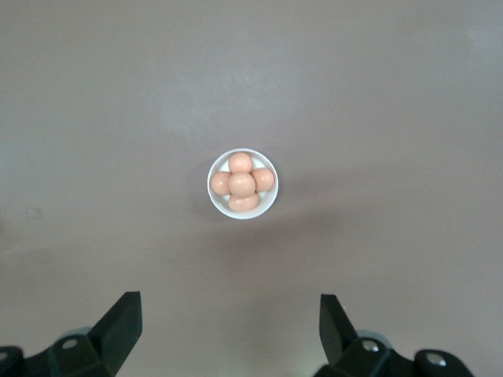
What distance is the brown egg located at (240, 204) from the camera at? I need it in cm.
51.7

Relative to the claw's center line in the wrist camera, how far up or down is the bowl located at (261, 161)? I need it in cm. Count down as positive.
-6.6

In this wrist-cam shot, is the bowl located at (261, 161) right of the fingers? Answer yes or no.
yes

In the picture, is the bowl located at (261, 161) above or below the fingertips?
above

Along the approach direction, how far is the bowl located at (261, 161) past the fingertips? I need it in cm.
36.8

